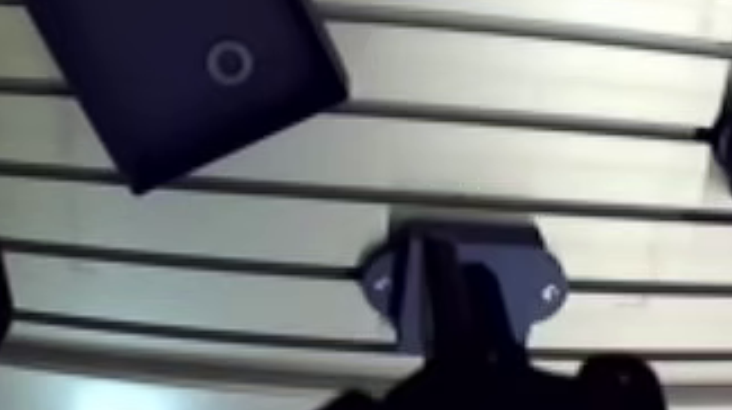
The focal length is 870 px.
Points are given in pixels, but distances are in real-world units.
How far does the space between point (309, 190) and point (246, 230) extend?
0.139 feet

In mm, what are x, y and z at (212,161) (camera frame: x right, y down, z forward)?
(-77, -22, 431)

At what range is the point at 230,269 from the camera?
49.8 centimetres

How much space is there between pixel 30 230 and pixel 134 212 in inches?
2.64

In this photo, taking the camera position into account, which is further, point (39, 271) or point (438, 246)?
point (39, 271)

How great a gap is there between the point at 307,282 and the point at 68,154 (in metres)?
0.15

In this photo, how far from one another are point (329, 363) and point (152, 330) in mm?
111

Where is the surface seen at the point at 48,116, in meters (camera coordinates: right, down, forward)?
(-0.175, -0.048, 0.451)

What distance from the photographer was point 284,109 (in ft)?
1.44

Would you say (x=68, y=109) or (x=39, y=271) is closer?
(x=68, y=109)

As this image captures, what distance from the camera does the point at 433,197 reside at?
1.563 ft

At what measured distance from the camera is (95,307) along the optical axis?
19.84 inches

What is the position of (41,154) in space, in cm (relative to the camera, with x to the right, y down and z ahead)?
(-18.2, -2.7, 46.1)

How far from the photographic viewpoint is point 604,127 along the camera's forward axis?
46.6 centimetres

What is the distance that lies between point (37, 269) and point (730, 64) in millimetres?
419

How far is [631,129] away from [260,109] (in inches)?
8.06

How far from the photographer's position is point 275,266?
50.0 centimetres

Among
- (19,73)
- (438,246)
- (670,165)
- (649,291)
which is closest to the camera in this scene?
(438,246)

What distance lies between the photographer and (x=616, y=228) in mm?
486

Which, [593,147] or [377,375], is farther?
[377,375]

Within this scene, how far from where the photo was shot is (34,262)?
19.29 inches

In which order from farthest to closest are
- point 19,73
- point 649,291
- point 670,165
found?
point 649,291
point 670,165
point 19,73

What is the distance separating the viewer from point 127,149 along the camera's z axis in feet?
1.45
